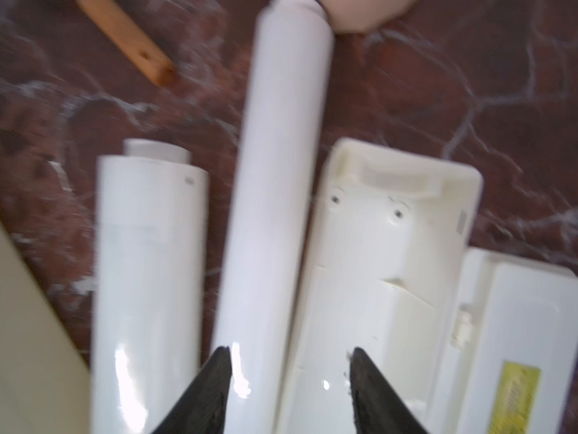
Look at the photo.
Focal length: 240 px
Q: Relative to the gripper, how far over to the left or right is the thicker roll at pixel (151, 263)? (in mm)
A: 88 to the left
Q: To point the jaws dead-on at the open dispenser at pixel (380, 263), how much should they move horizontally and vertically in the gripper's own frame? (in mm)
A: 79 to the right, 39 down
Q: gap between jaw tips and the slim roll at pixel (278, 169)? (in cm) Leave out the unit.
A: 10.6
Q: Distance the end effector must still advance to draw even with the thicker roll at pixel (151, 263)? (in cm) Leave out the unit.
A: 6.4
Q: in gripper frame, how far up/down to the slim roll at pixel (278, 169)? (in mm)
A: 43 up
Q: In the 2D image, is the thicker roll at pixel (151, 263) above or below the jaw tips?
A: above
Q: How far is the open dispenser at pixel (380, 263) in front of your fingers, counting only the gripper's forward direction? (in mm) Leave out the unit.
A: 111
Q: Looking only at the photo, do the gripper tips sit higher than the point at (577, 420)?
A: yes
